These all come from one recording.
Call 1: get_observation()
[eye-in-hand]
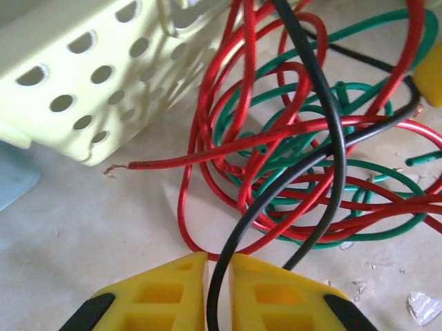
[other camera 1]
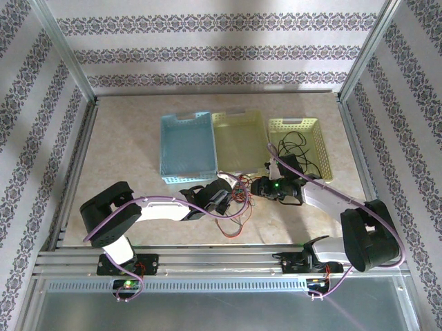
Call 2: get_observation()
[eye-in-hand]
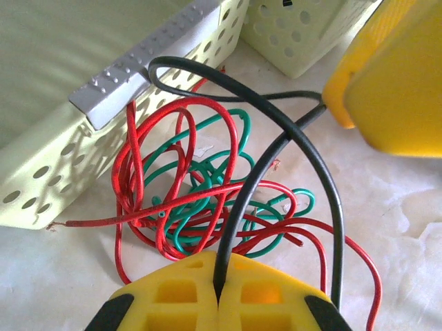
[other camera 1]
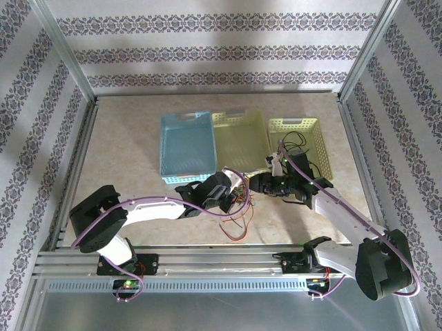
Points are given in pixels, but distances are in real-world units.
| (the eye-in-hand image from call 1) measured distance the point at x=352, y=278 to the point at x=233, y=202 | 6 cm |
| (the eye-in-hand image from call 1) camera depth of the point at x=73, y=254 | 12 cm |
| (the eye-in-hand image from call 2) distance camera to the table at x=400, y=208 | 19 cm |
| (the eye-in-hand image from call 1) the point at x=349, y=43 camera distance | 15 cm |
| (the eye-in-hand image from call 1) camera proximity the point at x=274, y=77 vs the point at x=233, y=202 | the point at x=233, y=202 |
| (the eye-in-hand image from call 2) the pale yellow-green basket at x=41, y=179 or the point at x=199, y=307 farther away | the pale yellow-green basket at x=41, y=179 |
